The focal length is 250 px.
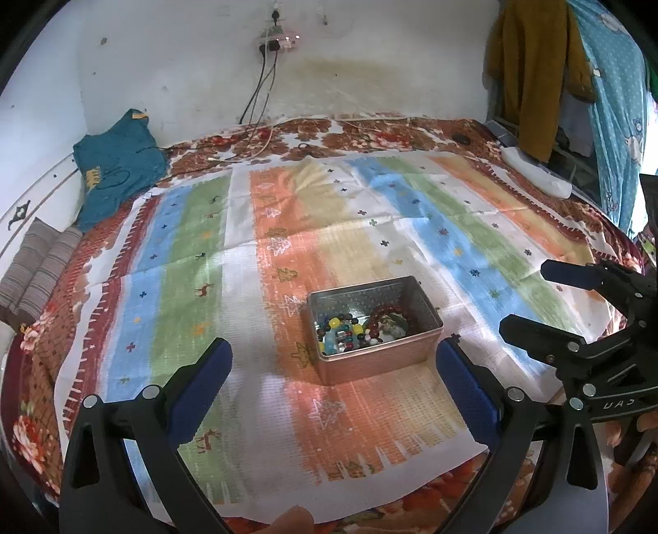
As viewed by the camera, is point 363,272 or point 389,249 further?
point 389,249

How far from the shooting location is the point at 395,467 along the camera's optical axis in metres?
0.178

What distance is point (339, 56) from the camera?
0.791m

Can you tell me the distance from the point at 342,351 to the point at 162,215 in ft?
1.895

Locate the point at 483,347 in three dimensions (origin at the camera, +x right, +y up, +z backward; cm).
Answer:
(19.7, -10.1, -27.8)

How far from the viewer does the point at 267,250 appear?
0.437 metres

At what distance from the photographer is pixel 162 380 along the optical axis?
250 mm

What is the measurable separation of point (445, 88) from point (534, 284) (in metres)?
1.136

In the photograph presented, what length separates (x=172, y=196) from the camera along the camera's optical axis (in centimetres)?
61.8

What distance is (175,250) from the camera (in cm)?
44.0

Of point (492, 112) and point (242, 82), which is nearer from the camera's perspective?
point (242, 82)

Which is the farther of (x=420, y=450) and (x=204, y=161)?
(x=204, y=161)

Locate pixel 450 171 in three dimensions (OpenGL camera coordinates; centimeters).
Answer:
(40.1, 34.1, -75.6)

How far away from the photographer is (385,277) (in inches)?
15.82

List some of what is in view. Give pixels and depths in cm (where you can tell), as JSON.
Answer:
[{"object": "floral bedspread", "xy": [369, 130], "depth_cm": 93.6}, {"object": "striped cloth", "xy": [254, 229], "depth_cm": 49.2}, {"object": "wall socket", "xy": [279, 39]}, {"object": "teal garment", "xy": [117, 164]}]

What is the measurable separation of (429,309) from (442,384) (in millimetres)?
94

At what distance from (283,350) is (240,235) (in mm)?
274

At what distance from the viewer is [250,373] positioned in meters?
0.269
